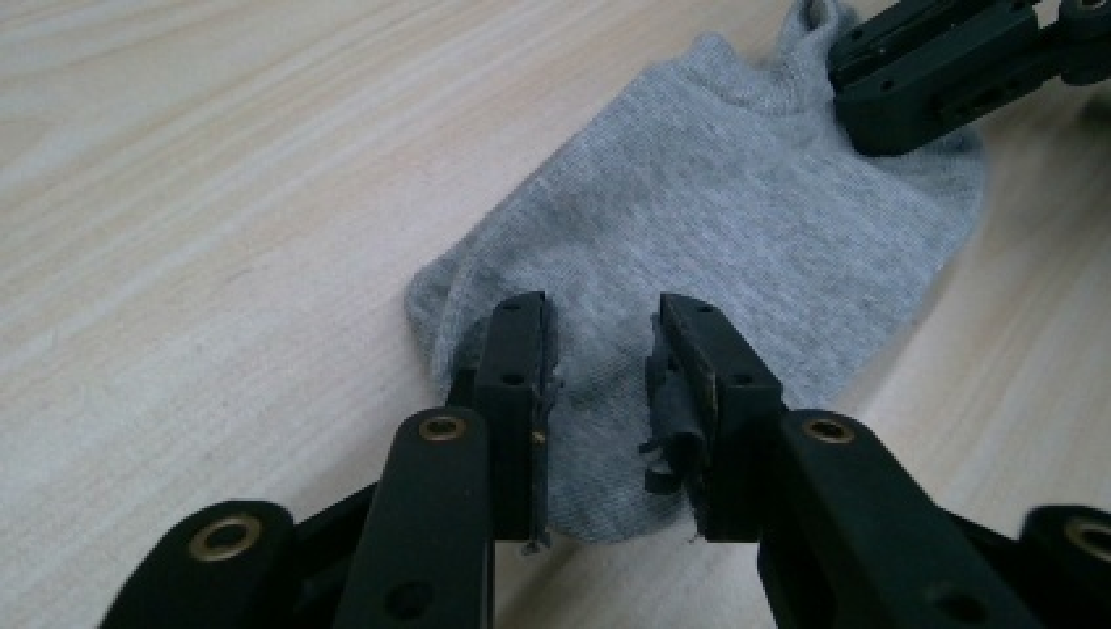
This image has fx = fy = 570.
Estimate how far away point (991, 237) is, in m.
0.159
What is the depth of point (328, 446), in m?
0.107
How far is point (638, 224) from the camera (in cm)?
12.2
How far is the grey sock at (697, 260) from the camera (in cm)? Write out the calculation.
Actual size: about 7.7 cm
Endpoints: (581, 131), (825, 402)
Apparent size = sqrt((825 - 581)^2 + (402 - 131)^2) = 365 px
Depth = focal length * actual size / apparent size = 570 * 7.7 / 365 = 12.0 cm
